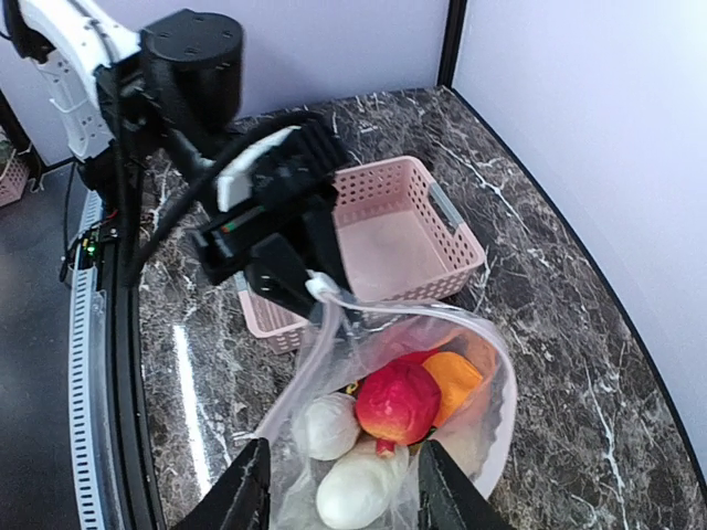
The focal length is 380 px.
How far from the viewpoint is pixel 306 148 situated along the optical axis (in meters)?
0.149

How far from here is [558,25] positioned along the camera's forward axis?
0.477 metres

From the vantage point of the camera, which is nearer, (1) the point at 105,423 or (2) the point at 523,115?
(1) the point at 105,423

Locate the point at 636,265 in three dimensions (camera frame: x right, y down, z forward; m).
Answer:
(0.461, 0.000, 0.471)

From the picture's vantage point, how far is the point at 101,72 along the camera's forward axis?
8.85 inches

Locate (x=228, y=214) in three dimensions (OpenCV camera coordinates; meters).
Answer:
(-0.065, -0.029, 0.208)

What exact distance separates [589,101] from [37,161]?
1.111 metres

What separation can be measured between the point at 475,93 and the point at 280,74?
17.40 inches

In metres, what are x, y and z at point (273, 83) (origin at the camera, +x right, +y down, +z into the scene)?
(-0.151, -0.395, 0.747)

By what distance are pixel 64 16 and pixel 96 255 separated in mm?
417

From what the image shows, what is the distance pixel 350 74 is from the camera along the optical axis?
0.789 m

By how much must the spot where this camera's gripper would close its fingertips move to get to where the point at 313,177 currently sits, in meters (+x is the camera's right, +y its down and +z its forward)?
(-0.013, -0.088, 0.060)

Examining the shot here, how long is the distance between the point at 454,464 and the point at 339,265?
15.4 cm

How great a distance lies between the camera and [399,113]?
0.748 meters

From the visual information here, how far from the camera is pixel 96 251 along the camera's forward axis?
1.801ft

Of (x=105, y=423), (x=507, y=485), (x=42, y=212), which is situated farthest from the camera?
(x=42, y=212)

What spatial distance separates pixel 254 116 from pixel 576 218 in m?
0.669

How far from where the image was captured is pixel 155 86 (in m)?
0.184

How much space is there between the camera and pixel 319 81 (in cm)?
77.9

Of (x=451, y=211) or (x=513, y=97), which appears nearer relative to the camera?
(x=451, y=211)

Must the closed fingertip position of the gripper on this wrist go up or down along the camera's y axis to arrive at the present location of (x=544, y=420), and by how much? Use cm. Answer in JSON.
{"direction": "down", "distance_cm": 14.4}

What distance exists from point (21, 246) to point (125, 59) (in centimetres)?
57.5

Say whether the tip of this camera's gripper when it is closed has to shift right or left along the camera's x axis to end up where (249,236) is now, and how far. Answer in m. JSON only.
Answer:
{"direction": "left", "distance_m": 0.053}

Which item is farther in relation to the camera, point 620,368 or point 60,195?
point 60,195

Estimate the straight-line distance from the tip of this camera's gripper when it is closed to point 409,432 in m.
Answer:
0.198

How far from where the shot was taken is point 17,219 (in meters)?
0.598

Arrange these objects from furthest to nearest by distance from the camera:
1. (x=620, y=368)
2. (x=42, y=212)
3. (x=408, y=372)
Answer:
(x=42, y=212), (x=620, y=368), (x=408, y=372)
